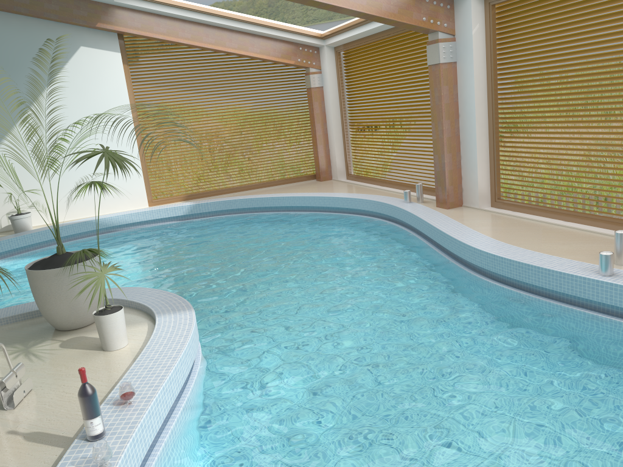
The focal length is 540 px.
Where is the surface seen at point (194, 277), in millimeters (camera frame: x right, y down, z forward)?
(-1569, 591, 7226)

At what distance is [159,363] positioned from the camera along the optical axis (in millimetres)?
3987

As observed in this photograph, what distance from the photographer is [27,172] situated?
426 inches

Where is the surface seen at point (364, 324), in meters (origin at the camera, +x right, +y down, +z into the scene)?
(0.50, 0.86, 5.11)

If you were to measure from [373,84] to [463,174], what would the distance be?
3.84m

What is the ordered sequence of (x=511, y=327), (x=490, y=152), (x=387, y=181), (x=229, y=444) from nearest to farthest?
(x=229, y=444) < (x=511, y=327) < (x=490, y=152) < (x=387, y=181)

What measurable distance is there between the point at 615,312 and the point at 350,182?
8078 mm

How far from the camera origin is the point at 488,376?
3.95 metres

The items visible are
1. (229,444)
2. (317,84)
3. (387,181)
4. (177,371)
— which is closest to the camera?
(229,444)

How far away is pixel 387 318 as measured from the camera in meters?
5.19

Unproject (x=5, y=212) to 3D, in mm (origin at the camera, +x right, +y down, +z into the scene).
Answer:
(-6124, -420, 10808)

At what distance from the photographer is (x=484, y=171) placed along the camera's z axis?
808 centimetres

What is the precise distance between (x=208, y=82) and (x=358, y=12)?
19.1ft

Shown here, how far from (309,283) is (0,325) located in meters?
3.29

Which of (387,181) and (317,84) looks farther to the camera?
(317,84)

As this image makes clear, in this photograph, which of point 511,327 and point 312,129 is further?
point 312,129

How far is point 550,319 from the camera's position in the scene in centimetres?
477

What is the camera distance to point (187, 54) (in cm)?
1202

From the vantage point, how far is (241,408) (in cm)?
390

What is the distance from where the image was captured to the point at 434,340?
462 cm

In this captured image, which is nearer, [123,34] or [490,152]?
[490,152]

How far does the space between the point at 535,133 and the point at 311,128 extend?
6.29 metres

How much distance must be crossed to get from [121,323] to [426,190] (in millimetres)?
6601
